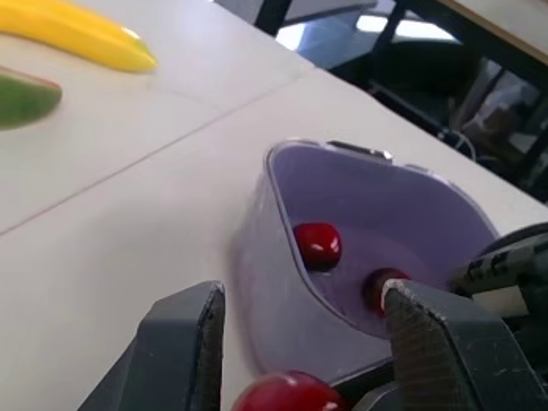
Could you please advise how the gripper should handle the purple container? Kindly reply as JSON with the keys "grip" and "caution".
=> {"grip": "Hold it gently by the rim or wall", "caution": "Keep it level so nothing inside rolls out"}
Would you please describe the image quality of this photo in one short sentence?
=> The photo is somewhat soft and slightly blurry, with bright light on the pale surface.
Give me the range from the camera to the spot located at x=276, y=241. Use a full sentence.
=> In this image, the depth of the spot located at x=276, y=241 is roughly 11.7 inches.
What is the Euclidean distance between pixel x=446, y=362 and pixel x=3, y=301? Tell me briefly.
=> As the crow flies, pixel x=446, y=362 to pixel x=3, y=301 is 10.3 inches.
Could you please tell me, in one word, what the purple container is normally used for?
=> Storage
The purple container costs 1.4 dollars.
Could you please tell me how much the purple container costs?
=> 1.4 dollars
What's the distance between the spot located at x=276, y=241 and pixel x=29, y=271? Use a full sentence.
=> As the crow flies, the spot located at x=276, y=241 to pixel x=29, y=271 is 5.0 inches.
